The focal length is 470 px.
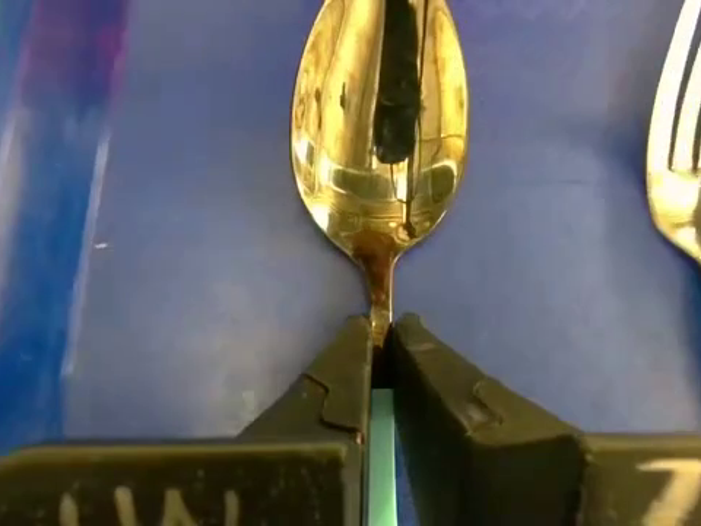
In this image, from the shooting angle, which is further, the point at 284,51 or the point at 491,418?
the point at 284,51

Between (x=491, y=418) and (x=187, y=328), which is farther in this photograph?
(x=187, y=328)

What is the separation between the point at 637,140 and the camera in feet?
0.408

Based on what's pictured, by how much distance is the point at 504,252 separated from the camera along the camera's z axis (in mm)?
116

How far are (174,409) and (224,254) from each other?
3.7 cm

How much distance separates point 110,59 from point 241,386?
0.303ft

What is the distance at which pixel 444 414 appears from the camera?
64 millimetres

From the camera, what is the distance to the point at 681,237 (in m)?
0.118

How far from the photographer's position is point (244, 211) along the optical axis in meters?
0.117

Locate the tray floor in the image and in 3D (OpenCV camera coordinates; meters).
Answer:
(196, 278), at (-0.037, 0.004, 0.112)

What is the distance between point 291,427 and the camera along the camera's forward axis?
0.060m

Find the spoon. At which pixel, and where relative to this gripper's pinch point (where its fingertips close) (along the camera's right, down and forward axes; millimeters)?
[381, 119], offset (-2, -51, -2)

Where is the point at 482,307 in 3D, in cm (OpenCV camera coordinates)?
(3.1, 1.1, 11.2)

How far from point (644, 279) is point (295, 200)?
0.088 metres

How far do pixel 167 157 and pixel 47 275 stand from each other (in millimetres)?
39

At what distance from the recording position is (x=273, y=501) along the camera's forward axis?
0.035 meters

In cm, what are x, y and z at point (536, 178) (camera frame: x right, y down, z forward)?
(4.7, -2.1, 12.1)

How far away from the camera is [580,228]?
0.388 feet
